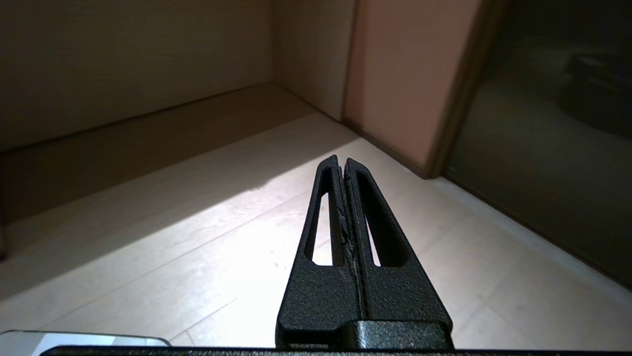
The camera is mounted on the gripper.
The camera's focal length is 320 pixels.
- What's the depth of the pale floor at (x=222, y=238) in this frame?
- Approx. 0.928 m.
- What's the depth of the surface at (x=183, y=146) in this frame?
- Approx. 1.214 m.
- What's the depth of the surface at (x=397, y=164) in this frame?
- Approx. 1.222 m.
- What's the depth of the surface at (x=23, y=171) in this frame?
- Approx. 1.058 m.
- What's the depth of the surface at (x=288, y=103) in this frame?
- Approx. 1.481 m.
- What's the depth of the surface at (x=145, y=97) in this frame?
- Approx. 1.348 m.
